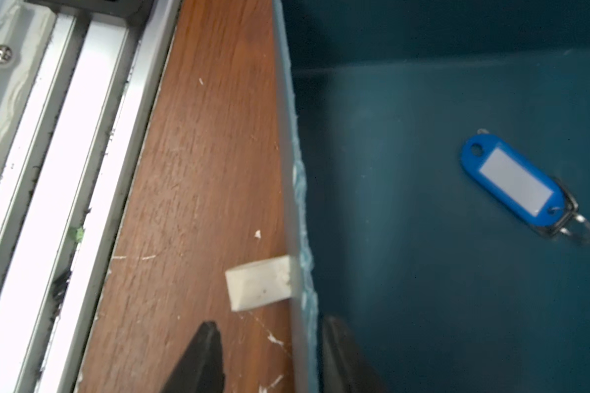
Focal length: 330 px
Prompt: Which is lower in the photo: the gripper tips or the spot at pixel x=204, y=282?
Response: the gripper tips

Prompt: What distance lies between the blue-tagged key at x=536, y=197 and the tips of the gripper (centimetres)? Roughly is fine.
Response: about 14 cm

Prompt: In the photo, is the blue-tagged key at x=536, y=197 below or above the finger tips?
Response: above

